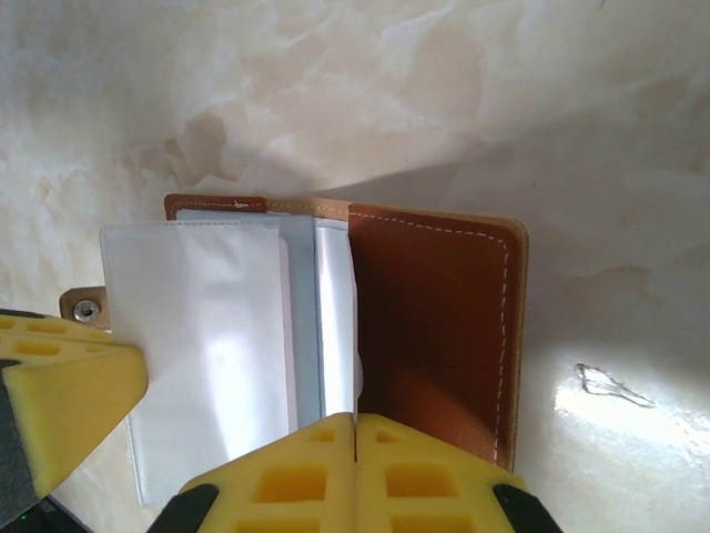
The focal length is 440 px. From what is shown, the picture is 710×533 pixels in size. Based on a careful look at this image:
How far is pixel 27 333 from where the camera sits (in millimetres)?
124

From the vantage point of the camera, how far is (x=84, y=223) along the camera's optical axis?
24.0 cm

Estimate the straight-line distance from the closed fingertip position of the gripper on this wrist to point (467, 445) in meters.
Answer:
0.037

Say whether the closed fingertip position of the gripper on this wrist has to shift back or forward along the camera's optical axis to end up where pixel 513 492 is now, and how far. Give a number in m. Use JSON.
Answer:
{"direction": "back", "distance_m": 0.033}

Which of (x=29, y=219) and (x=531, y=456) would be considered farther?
(x=29, y=219)

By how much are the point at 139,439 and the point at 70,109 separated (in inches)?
7.03

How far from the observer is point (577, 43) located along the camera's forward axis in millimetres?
97

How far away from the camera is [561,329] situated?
11.1cm

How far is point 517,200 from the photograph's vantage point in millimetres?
111

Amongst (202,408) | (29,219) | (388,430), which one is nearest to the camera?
(388,430)

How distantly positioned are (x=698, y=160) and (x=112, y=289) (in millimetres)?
152

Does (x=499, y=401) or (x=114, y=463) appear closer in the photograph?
(x=499, y=401)

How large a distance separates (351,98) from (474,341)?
0.079 metres

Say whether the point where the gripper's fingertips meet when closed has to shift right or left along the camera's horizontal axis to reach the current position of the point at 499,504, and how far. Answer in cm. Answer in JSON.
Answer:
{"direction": "right", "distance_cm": 1.9}

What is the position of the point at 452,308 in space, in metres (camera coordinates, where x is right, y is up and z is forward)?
(0.024, -0.009, 0.108)

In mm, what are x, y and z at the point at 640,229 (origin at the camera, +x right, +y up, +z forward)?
(64, 9, 97)

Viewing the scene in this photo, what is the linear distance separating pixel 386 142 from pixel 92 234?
19.0 centimetres

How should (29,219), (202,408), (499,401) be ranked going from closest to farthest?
(499,401), (202,408), (29,219)

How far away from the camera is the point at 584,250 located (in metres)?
0.105

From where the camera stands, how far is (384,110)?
0.126m

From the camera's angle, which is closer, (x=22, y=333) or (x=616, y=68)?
(x=616, y=68)

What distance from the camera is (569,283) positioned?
0.108 m

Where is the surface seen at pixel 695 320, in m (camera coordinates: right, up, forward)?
(0.075, -0.011, 0.095)

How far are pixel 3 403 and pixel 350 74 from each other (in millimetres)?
123

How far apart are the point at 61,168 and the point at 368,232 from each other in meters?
0.213

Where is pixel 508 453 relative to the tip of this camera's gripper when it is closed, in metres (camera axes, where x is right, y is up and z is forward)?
(0.038, -0.011, 0.017)

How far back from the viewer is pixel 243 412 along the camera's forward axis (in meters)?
0.139
